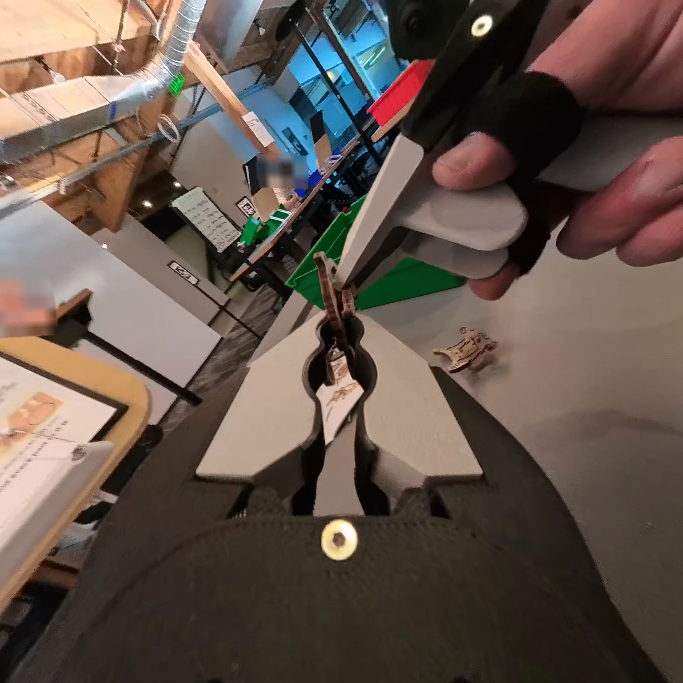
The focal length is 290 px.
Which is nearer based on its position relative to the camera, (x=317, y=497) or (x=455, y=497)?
(x=455, y=497)

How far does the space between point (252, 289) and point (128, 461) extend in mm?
2198

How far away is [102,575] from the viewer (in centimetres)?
4.8

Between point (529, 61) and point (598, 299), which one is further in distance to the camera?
point (598, 299)

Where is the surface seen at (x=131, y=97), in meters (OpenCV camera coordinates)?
(-2.324, -2.702, 3.171)

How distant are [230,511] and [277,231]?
2632 millimetres

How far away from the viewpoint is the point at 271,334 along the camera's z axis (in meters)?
0.733

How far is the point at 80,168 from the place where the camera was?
3.881 meters

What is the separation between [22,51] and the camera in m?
2.393

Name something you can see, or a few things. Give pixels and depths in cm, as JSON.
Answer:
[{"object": "green bin", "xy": [406, 286], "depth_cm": 36.7}, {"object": "wooden model", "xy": [331, 292], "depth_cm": 12.6}]

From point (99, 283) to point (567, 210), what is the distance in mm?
5145

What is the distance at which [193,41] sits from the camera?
12.062ft

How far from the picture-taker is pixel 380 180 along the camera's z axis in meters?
0.115

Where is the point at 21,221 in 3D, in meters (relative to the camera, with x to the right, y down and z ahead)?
(-3.902, -1.458, 3.491)

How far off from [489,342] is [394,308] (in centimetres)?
18.2

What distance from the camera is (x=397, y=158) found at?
0.362 feet

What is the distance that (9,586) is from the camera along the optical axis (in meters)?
0.198

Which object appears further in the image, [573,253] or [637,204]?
[573,253]
